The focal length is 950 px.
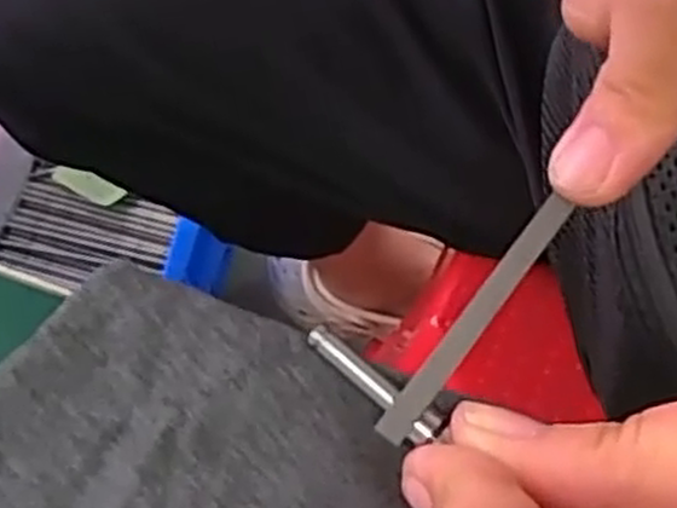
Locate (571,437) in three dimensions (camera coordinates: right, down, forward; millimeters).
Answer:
(36, 28, 146)

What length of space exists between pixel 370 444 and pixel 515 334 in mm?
331

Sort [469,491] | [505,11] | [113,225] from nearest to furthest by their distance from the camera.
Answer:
[469,491] < [505,11] < [113,225]

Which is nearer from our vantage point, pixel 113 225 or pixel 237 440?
pixel 237 440

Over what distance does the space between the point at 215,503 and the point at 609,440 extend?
0.07m

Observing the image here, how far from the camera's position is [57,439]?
162 mm

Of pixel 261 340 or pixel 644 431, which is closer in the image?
pixel 644 431

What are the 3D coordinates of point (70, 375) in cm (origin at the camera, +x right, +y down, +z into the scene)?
(-4.6, 2.1, 16.2)

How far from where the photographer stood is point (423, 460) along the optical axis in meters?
0.15

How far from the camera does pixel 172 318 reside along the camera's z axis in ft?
0.53

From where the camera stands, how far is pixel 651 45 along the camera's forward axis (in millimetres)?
154

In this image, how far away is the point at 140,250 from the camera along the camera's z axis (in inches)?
30.38

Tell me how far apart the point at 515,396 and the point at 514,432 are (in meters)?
0.33

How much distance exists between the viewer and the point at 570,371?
1.556 feet

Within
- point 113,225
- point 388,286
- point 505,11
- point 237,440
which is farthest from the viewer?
point 113,225

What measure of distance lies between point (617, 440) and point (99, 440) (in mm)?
85

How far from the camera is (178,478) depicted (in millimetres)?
159

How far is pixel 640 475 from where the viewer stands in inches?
5.44

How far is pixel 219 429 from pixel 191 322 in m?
0.02

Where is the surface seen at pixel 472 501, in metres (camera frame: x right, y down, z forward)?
(0.018, 0.034, 0.130)

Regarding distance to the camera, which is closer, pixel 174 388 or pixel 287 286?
pixel 174 388

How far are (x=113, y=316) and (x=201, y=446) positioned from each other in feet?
0.09

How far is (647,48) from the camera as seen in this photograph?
0.15m
